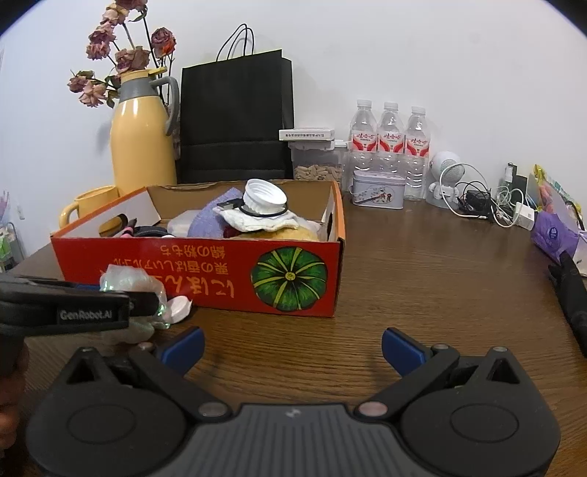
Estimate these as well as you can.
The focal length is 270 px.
**Can you tell how far the spot at (285, 335) is from the camera? Round it. Tell me briefly.**
Depth: 8 in.

**what is distance of the spot at (382, 213) to the camera
Round it. Answer in a sentence.**
It's roughly 19 in from the lens.

**From this vantage point, how far off is the spot at (227, 152)? Round it. Tell me briefly.**
Roughly 22 in from the viewpoint.

